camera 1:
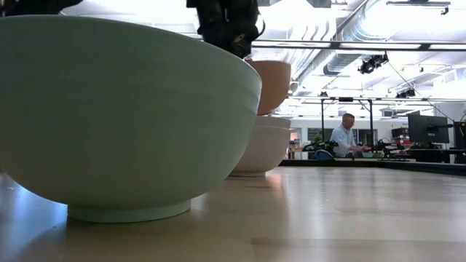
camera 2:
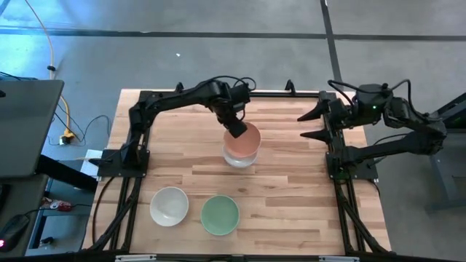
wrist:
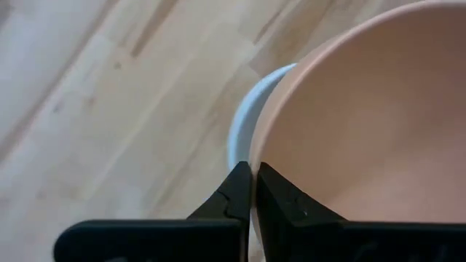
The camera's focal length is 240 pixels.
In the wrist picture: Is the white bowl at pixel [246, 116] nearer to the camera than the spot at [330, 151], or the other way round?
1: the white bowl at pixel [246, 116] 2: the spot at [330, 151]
2
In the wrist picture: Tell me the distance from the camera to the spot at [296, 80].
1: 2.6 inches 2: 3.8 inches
2
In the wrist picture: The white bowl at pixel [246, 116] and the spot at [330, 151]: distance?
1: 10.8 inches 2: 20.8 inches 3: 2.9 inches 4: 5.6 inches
4
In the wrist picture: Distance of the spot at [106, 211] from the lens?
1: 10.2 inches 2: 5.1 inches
1
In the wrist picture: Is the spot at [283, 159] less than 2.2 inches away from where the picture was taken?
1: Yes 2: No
2
